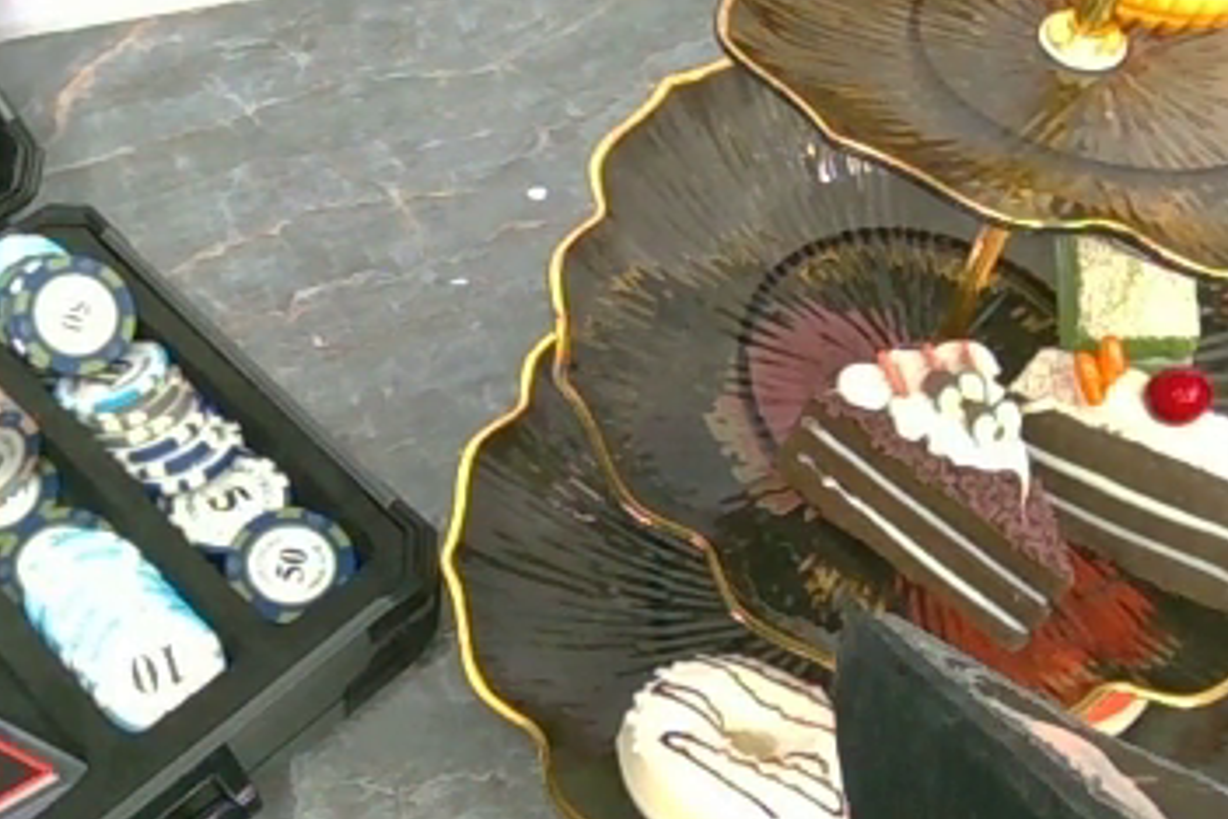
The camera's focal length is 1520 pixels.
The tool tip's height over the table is 303 millimeters.
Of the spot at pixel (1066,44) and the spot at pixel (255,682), the spot at pixel (255,682) is lower.
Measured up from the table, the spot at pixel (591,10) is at 0 millimeters.
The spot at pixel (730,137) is 155 millimeters above the table.
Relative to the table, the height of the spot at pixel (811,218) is 141 millimeters.
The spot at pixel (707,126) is 158 millimeters above the table.
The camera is 437 millimeters above the table.
